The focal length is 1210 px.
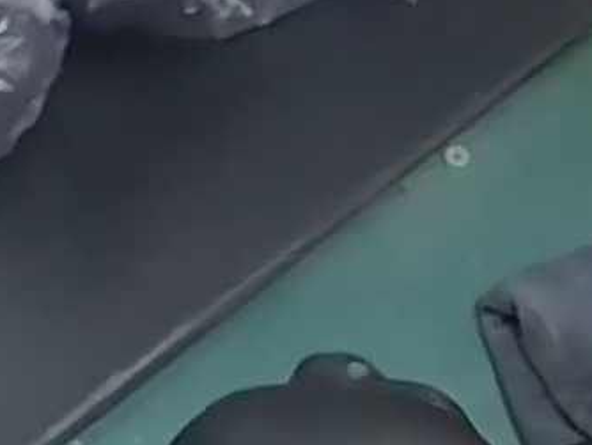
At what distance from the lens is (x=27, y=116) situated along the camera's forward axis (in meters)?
0.875

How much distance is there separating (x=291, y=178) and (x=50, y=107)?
188mm

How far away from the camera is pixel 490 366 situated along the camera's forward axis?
0.817 meters

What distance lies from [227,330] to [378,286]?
11.1 cm

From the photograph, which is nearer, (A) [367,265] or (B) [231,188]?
(A) [367,265]

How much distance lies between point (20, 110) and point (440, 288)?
32.1cm

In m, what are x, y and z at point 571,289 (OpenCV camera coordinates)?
(0.188, 0.046, 0.822)

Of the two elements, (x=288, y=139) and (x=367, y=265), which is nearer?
(x=367, y=265)

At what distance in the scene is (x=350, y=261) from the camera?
33.39 inches

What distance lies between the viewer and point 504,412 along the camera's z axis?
800 mm

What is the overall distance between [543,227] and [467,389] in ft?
0.548

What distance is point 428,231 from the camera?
87.9cm

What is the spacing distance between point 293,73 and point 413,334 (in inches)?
8.79

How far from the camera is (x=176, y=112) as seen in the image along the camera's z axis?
0.929m

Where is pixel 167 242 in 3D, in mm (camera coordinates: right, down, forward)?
(-100, 16, 952)

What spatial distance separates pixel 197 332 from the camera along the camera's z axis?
0.813 m

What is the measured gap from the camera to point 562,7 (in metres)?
1.043

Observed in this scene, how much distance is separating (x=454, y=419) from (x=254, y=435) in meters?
0.070

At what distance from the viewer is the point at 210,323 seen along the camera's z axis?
81.5 cm

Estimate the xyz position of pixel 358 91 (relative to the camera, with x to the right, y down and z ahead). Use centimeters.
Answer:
(4.8, -10.0, 94.2)
